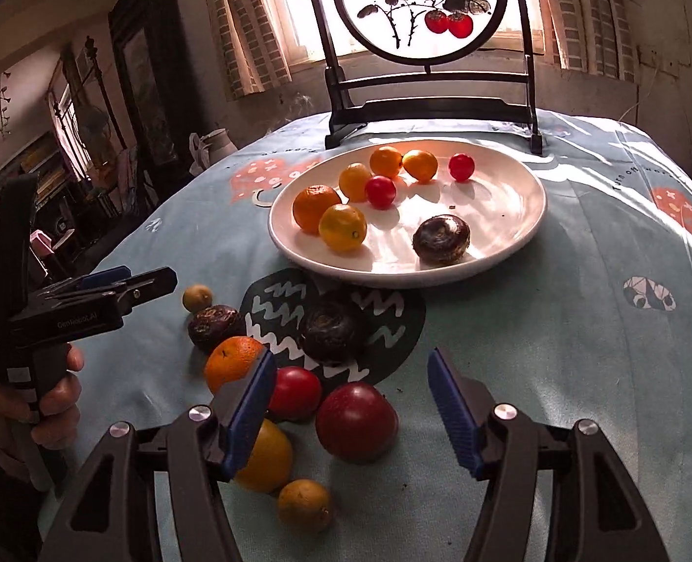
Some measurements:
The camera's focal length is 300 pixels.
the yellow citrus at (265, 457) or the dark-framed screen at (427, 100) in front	The yellow citrus.
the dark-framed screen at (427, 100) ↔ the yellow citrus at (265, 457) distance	53.2 cm.
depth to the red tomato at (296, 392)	14.9 cm.
